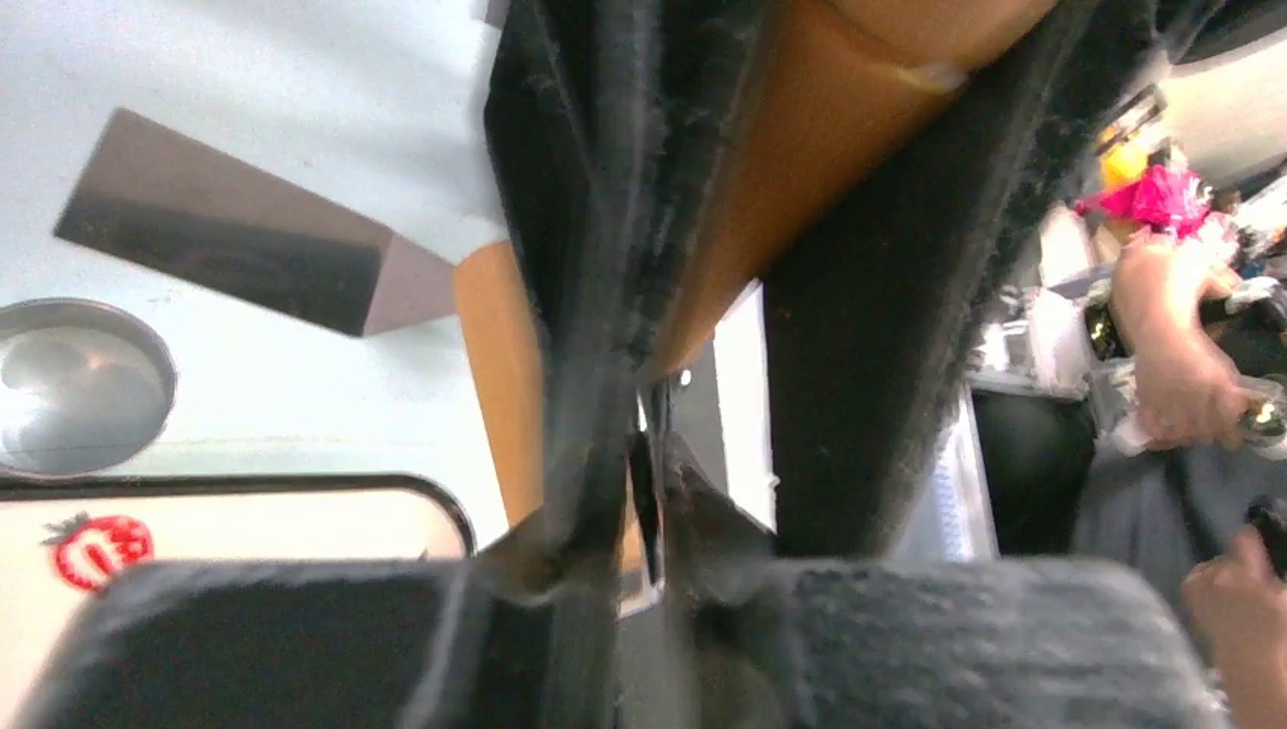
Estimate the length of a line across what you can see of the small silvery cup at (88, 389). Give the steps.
True size ≈ 7.1 cm
Edge pixels: (88, 301), (88, 471)
Size in pixels = 471 - 301 = 170 px
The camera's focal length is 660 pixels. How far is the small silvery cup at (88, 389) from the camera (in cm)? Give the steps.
Distance = focal length * true size / size in pixels = 660 * 7.1 / 170 = 27.6 cm
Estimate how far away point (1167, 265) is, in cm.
78.7
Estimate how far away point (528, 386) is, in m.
0.17
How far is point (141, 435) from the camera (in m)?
0.29
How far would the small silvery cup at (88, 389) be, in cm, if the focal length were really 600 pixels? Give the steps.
Distance = focal length * true size / size in pixels = 600 * 7.1 / 170 = 25.1 cm
